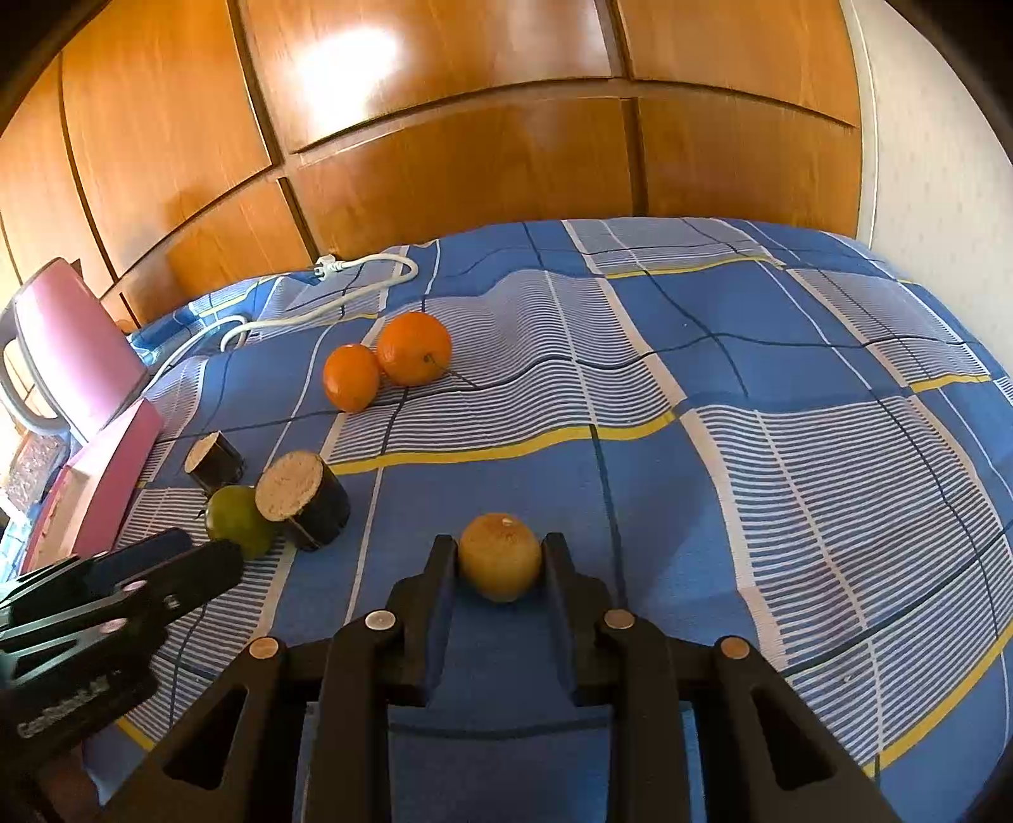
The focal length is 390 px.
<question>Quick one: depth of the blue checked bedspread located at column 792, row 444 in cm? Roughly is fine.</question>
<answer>13</answer>
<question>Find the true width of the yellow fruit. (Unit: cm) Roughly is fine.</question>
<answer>3</answer>
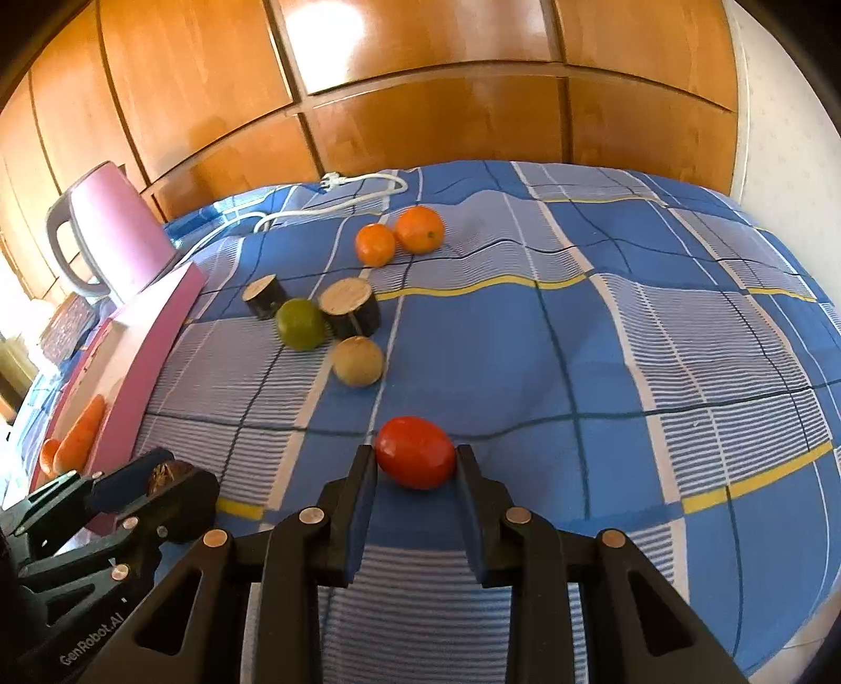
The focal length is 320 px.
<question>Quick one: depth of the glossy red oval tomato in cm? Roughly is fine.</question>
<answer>11</answer>
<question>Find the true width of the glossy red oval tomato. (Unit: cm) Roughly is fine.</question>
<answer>3</answer>
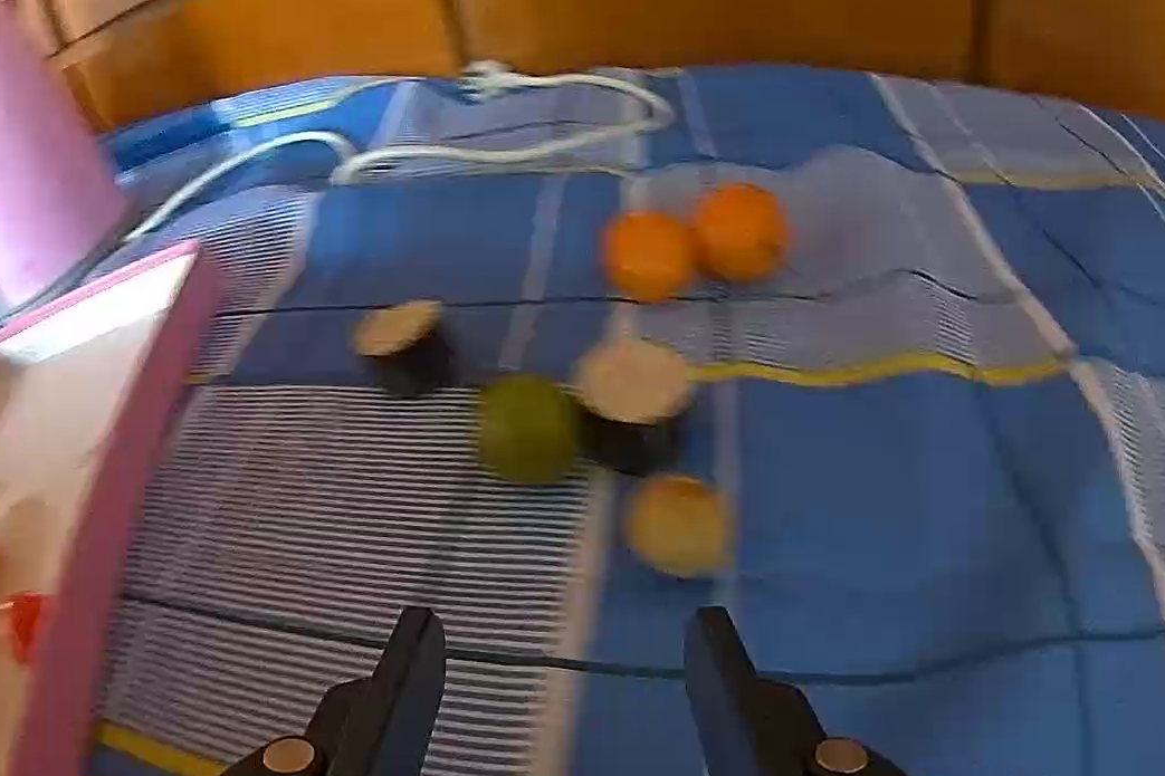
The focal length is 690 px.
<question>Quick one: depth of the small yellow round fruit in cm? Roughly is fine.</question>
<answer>17</answer>
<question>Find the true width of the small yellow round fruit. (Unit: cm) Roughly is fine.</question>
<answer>3</answer>
